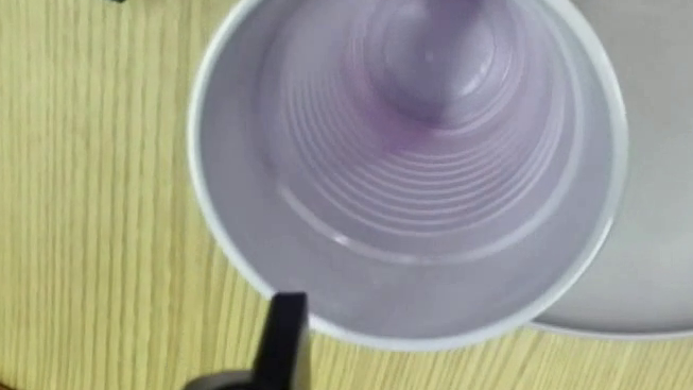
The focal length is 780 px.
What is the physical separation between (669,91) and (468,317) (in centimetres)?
12.7

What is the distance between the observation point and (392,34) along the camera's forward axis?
27.1cm

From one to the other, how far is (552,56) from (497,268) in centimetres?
8.6

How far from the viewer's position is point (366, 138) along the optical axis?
0.259m

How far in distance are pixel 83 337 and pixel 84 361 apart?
13mm

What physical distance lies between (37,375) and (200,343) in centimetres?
8.0

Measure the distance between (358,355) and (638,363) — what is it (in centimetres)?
11.4

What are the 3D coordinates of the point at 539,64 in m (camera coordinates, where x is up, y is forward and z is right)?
(0.044, 0.262, 0.065)

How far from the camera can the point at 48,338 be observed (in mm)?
341

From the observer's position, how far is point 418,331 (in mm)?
198

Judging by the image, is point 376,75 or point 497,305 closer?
point 497,305

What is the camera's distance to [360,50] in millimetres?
267

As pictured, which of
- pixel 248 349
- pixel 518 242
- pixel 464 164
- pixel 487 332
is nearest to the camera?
pixel 487 332

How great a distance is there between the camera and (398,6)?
26.8cm

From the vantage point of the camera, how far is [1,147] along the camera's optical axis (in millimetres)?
311

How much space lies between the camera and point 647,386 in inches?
12.25

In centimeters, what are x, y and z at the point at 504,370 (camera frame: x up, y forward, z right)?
(-7.3, 31.9, 6.6)

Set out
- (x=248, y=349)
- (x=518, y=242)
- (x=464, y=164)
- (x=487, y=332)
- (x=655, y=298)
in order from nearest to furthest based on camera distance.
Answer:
1. (x=487, y=332)
2. (x=518, y=242)
3. (x=464, y=164)
4. (x=655, y=298)
5. (x=248, y=349)

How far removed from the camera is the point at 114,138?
304mm

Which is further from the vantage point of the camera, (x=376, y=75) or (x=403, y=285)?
(x=376, y=75)

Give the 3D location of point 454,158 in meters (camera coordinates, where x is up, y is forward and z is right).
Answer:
(0.012, 0.264, 0.037)

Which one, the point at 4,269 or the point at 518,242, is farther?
the point at 4,269

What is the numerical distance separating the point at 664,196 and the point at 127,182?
0.670 ft
